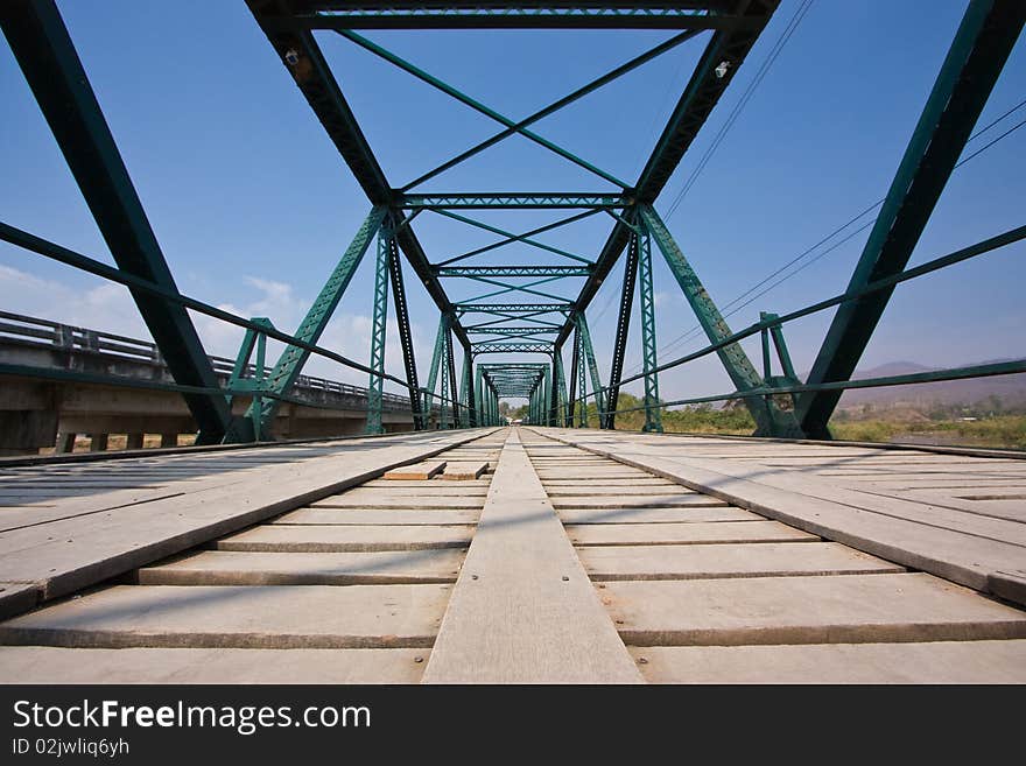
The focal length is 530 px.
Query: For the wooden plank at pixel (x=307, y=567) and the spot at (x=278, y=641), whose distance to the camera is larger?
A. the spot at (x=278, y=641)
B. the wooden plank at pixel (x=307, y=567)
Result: B
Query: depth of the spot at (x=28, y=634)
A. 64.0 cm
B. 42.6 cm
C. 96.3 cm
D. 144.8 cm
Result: C
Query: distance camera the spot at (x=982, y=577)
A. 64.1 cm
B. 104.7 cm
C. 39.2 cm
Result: B
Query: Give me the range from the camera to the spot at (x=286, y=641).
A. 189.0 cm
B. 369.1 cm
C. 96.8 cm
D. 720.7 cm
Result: C
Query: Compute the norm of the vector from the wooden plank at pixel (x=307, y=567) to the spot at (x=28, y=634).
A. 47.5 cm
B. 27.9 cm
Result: A
